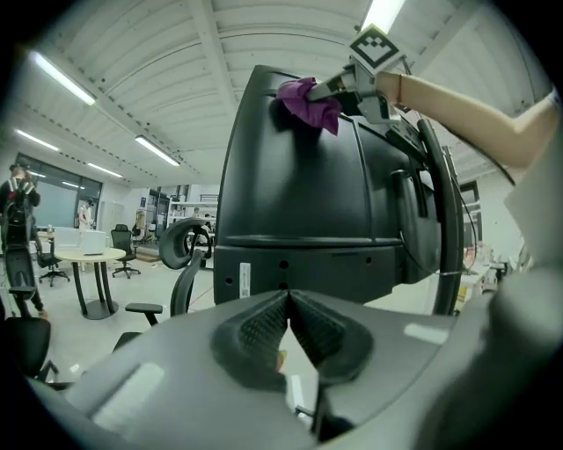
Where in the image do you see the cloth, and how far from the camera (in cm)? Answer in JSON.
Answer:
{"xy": [308, 105], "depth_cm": 21.1}

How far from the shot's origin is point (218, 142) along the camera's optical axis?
2149mm

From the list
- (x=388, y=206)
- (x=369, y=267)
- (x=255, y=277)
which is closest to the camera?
(x=255, y=277)

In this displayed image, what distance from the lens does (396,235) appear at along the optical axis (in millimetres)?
277

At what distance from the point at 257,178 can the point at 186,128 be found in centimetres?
271.9

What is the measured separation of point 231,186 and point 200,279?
316.8cm

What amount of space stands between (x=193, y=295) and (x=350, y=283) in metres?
2.558

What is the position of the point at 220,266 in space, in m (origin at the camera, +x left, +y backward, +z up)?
(0.094, -0.181, -0.060)

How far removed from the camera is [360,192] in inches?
10.10

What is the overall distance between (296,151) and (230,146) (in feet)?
0.406

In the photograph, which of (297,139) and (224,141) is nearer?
(297,139)

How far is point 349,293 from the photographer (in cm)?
19.3

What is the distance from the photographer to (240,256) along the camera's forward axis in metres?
0.181

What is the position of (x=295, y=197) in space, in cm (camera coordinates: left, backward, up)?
(-1.9, -22.1, 4.8)

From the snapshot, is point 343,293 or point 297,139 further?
point 297,139

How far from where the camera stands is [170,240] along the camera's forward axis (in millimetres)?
334

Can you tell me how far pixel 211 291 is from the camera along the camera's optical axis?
83.15 inches

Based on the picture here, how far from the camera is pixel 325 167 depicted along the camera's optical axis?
24.3 cm
